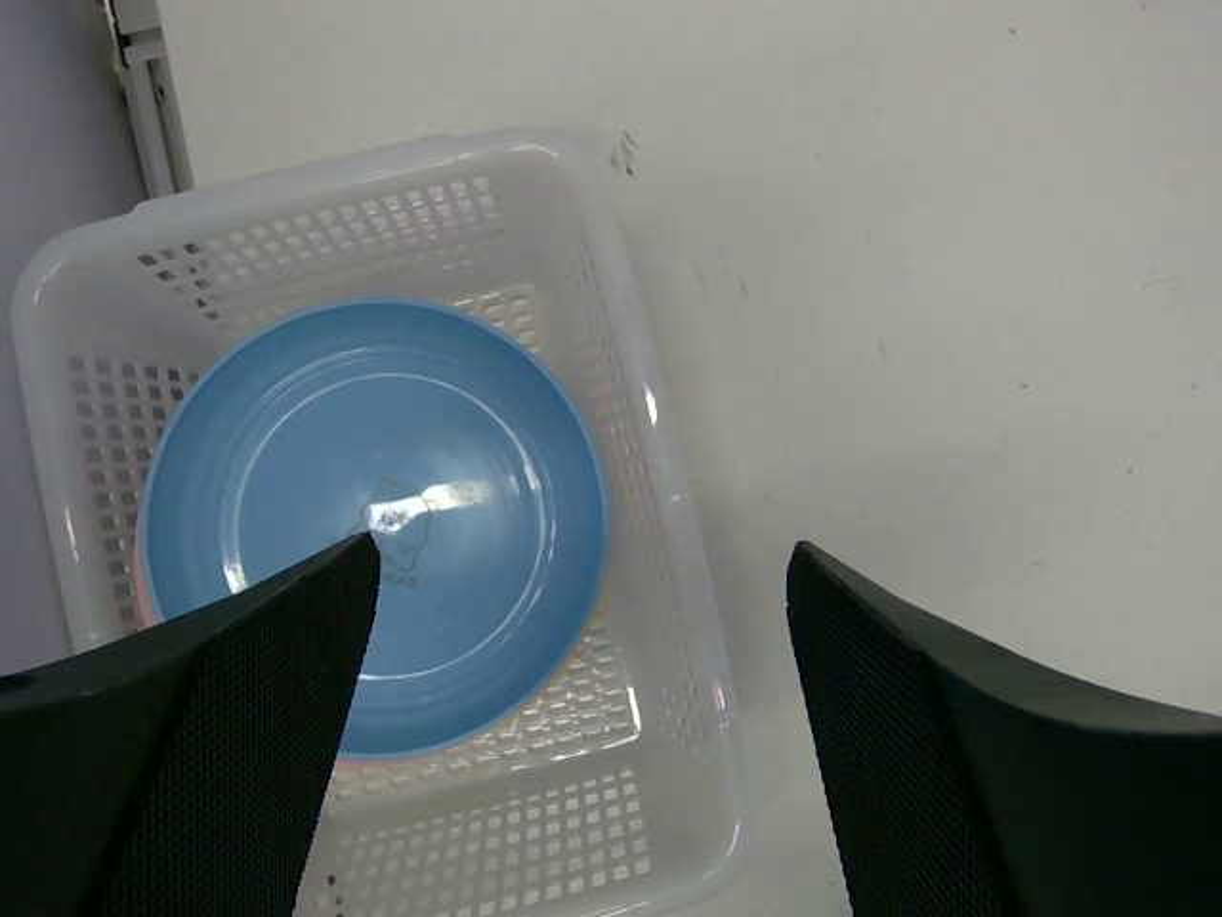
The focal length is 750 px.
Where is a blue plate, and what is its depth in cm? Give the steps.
Pixel: (401, 421)
Endpoints: (201, 382), (570, 651)
Size in pixels = √((570 - 201)² + (651 - 382)²) = 457 px
Actual size ≈ 19.9 cm
Depth = focal length × actual size / size in pixels = 750 × 19.9 / 457 = 32.7 cm
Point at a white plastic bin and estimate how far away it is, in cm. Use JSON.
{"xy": [596, 803], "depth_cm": 38.5}
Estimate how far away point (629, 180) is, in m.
0.430
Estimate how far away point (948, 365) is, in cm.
43.1
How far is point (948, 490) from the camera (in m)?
0.429
